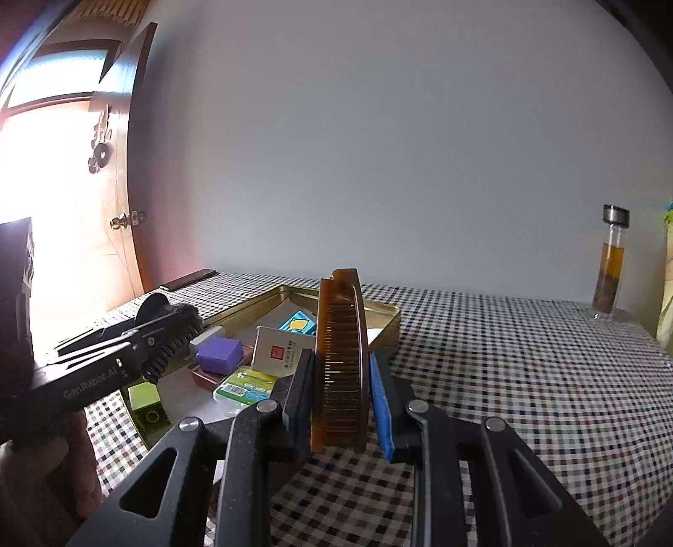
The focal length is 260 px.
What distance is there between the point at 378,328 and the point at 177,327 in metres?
0.229

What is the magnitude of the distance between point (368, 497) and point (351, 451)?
0.145ft

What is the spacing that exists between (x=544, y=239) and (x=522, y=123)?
0.730ft

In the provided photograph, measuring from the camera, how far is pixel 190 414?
0.190m

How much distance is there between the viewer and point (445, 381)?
0.238 meters

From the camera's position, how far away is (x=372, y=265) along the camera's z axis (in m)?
0.523

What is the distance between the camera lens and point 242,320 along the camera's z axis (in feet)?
1.091

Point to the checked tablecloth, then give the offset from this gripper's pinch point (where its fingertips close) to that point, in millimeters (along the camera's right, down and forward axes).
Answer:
[505, 358], offset (197, 47, 126)

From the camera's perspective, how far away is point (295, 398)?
0.082 m

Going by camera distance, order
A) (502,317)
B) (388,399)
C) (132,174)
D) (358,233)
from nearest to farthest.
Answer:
(388,399)
(502,317)
(358,233)
(132,174)

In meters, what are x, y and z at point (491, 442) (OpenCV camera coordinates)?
(0.044, 0.045, 0.055)

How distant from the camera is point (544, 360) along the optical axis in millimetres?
236

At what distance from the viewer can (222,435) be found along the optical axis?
66mm

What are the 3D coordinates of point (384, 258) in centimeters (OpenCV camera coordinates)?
(8.9, -6.0, 50.7)

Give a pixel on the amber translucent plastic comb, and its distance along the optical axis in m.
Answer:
(341, 358), 0.114 m

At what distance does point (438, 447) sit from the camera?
5.7 centimetres

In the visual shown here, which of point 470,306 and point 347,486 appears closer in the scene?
point 347,486

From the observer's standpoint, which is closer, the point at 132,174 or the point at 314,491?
the point at 314,491

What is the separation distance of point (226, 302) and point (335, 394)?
0.416 metres
